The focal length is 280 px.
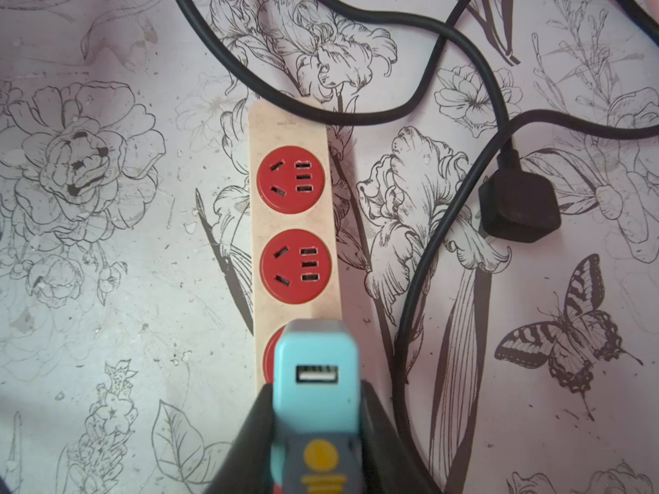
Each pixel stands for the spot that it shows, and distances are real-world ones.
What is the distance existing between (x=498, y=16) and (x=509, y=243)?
169mm

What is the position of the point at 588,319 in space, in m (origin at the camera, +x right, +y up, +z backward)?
(0.168, -0.044, -0.191)

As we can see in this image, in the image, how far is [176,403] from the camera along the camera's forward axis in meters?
0.155

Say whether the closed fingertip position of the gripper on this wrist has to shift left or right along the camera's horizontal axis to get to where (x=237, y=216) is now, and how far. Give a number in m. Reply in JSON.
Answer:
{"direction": "left", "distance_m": 0.055}

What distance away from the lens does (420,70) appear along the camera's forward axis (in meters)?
0.206

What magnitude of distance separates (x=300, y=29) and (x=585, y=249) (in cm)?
24.7

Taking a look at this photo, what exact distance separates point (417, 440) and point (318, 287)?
10.5 cm

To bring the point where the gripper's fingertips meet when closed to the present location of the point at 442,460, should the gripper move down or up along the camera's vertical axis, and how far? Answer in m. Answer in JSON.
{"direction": "down", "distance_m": 0.066}

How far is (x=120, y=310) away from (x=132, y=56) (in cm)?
16.3

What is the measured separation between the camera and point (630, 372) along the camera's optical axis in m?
0.188

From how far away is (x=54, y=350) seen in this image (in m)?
0.151

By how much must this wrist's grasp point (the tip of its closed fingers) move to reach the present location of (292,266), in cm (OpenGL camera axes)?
(-1.5, 4.0, -4.8)

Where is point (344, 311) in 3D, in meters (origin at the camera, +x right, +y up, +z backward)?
(0.008, -0.037, -0.172)

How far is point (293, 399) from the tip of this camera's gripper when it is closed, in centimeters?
1.9

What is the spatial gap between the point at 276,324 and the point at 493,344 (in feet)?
0.451

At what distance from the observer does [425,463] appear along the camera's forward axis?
16.4 cm

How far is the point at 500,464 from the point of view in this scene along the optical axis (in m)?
0.170

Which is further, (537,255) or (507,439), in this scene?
(537,255)

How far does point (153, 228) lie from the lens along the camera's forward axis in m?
0.168

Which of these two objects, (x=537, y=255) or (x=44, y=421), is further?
(x=537, y=255)

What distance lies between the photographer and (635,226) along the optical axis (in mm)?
205

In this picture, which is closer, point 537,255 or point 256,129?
point 256,129

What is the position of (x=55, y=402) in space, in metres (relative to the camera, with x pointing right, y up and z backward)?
(-0.152, -0.081, -0.148)

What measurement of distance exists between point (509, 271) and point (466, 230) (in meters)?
0.037

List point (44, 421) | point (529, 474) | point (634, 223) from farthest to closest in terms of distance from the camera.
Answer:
point (634, 223), point (529, 474), point (44, 421)

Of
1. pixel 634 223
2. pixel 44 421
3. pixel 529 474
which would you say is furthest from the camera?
pixel 634 223

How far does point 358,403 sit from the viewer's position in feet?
0.268
